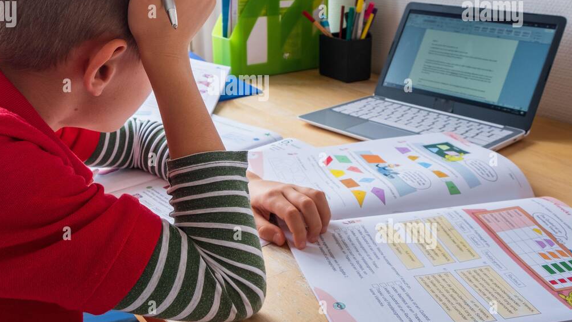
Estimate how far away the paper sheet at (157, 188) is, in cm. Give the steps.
Edge pixels: (91, 168), (283, 143)
Physical size ≈ 29.1 cm
Size in pixels = sqrt((283 - 91)^2 + (168 - 143)^2) = 194 px
Focal length ≈ 600 px
Depth = focal length * physical size / size in pixels = 600 * 29.1 / 194 = 90.0 cm
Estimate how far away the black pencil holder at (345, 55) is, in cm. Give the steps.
Edge pixels: (318, 58), (371, 58)
Physical size ≈ 11.9 cm
Size in pixels = 371 - 318 = 53 px
Depth = focal length * physical size / size in pixels = 600 * 11.9 / 53 = 134.7 cm
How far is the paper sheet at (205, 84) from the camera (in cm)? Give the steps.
Edge pixels: (135, 115), (228, 67)
Physical size ≈ 22.4 cm
Size in pixels = sqrt((228 - 135)^2 + (115 - 67)^2) = 105 px
Depth = focal length * physical size / size in pixels = 600 * 22.4 / 105 = 128.0 cm
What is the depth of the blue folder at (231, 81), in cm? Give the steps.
Edge pixels: (189, 54), (260, 92)
Physical size ≈ 17.5 cm
Size in pixels = sqrt((260 - 189)^2 + (92 - 54)^2) = 81 px
Depth = focal length * physical size / size in pixels = 600 * 17.5 / 81 = 129.6 cm
